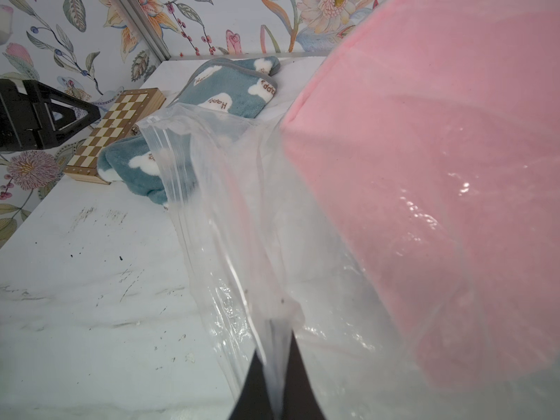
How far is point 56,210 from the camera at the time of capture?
1.566 feet

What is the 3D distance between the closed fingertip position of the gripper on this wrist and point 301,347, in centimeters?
16.4

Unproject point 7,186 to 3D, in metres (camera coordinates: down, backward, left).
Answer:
(-0.049, -0.502, 0.603)

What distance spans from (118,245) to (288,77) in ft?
1.374

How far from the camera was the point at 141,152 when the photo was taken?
36.3 centimetres

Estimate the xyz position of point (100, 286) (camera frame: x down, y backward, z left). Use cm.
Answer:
(10.8, -35.5, 27.3)

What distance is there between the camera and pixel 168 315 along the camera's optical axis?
0.994 feet

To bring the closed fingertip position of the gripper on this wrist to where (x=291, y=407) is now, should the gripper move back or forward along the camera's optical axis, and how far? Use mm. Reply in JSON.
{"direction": "back", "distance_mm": 37}

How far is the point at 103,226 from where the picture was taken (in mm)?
416

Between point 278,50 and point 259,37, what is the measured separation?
0.052m

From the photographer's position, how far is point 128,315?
32.0cm

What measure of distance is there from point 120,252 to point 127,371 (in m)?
0.166

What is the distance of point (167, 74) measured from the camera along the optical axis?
62.0cm

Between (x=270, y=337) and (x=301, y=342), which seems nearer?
(x=270, y=337)

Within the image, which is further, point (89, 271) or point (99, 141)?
point (99, 141)

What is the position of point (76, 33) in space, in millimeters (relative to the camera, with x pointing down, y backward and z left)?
(-396, -540, 490)

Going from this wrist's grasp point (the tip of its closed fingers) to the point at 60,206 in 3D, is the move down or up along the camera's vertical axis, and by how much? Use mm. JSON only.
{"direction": "up", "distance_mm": 54}

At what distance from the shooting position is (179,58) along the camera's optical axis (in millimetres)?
690

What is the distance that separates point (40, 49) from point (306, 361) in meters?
0.771

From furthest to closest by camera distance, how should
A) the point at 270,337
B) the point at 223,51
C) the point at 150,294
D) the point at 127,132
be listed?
the point at 223,51
the point at 127,132
the point at 150,294
the point at 270,337

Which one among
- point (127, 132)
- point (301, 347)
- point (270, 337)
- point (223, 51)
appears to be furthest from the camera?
point (223, 51)

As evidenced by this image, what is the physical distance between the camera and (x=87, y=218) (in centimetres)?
43.8

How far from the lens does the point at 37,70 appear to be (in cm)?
50.1

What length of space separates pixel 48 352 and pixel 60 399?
2.80 inches

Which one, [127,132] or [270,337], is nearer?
[270,337]

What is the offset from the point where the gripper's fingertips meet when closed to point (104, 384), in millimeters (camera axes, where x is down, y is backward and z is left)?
(149, -188, 210)

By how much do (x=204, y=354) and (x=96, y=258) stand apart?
0.259m
